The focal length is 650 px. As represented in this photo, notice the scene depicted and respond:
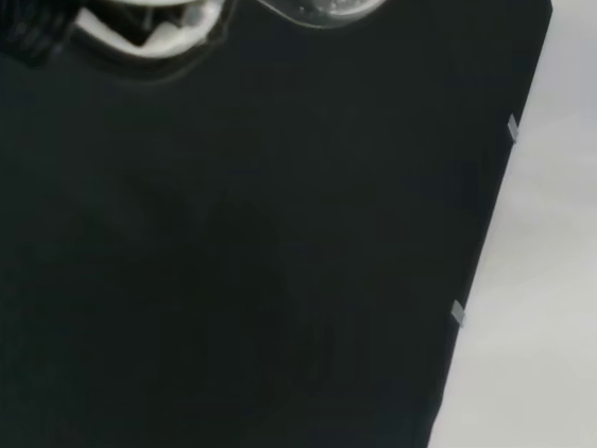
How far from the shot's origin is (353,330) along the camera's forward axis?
24.63 inches

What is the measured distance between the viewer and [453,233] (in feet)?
2.634

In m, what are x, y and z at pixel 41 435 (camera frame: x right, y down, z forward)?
(-0.141, 0.117, 0.363)

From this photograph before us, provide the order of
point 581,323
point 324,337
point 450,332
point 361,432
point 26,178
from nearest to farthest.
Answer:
1. point 26,178
2. point 324,337
3. point 361,432
4. point 581,323
5. point 450,332

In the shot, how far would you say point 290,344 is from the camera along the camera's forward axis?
54.6cm

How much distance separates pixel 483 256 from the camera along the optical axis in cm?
87.7

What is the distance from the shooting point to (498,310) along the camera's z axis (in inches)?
32.56

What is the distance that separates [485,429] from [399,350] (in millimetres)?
156

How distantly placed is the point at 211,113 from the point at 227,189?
2.20 inches

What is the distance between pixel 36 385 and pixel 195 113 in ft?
0.639

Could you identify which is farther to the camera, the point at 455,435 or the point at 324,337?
the point at 455,435

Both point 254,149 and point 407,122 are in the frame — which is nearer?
point 254,149

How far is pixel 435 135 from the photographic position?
0.737 meters

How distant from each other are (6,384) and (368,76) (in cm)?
40.8

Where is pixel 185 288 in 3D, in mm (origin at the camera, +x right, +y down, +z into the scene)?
(-77, 44, 442)

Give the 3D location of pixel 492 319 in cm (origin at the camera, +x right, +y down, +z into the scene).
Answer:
(24.7, 12.2, 82.6)

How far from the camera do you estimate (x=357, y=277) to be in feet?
2.050

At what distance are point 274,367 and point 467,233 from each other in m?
0.407

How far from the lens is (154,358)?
425 millimetres

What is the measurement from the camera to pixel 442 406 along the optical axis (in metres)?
0.801

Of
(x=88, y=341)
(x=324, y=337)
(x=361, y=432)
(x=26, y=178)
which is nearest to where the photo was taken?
(x=26, y=178)

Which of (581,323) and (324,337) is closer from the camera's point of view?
(324,337)

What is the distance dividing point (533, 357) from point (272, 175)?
44.8 cm
